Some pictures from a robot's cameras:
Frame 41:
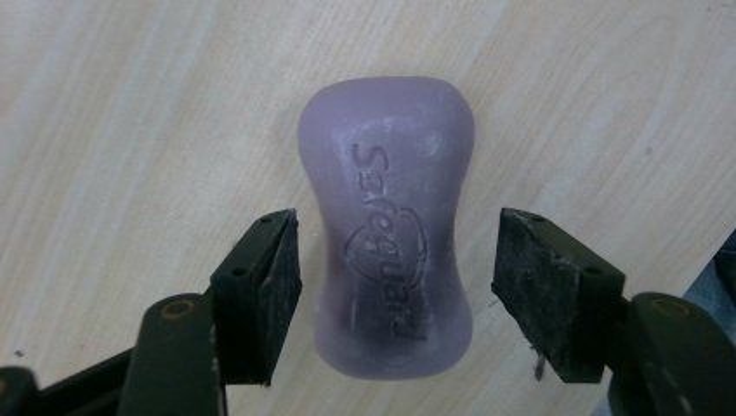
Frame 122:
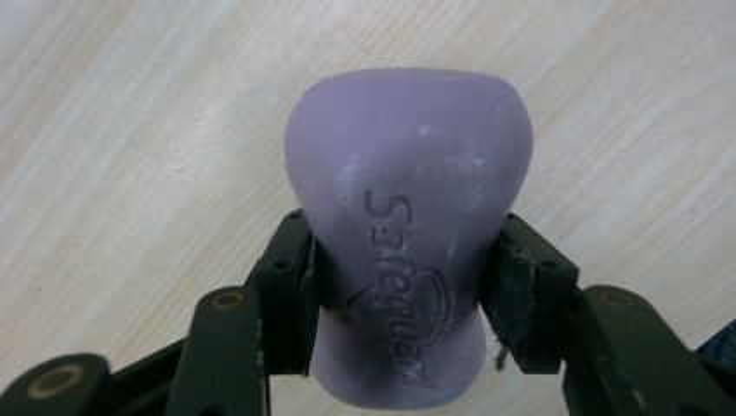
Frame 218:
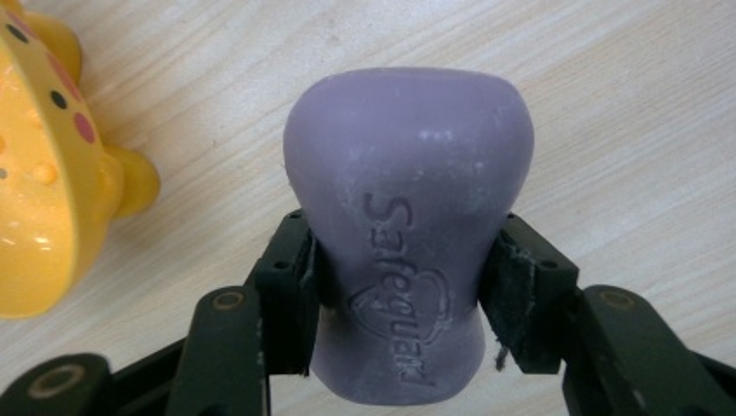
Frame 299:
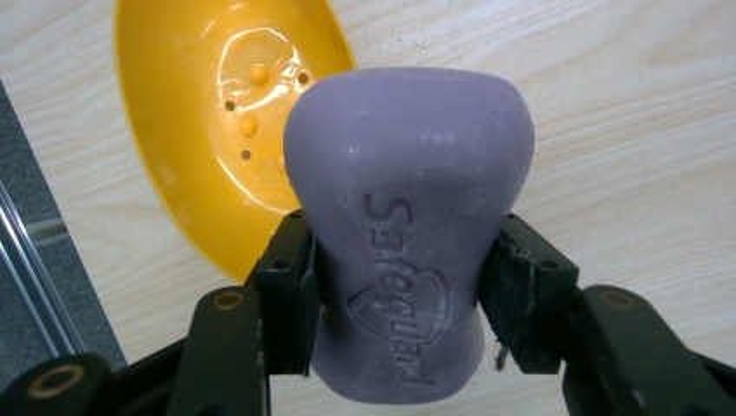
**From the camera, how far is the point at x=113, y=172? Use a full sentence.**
The range from the camera to the point at x=113, y=172 is 18 centimeters.

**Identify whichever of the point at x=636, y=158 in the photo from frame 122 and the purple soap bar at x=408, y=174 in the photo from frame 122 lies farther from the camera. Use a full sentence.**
Comparing how far the point at x=636, y=158 in the photo from frame 122 and the purple soap bar at x=408, y=174 in the photo from frame 122 are from the camera, the farther is the point at x=636, y=158 in the photo from frame 122.

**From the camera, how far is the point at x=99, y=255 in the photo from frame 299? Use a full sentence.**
The camera is separated from the point at x=99, y=255 in the photo from frame 299 by 19 centimeters.

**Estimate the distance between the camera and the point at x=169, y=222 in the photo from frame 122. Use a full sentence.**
The point at x=169, y=222 in the photo from frame 122 sits 12 centimeters from the camera.

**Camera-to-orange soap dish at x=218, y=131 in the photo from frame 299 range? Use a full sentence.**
Seen from the camera, the orange soap dish at x=218, y=131 in the photo from frame 299 lies at a depth of 15 centimeters.

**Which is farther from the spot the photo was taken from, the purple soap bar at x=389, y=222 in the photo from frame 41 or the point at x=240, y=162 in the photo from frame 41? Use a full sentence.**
Between the purple soap bar at x=389, y=222 in the photo from frame 41 and the point at x=240, y=162 in the photo from frame 41, the one lying at greater depth is the point at x=240, y=162 in the photo from frame 41.

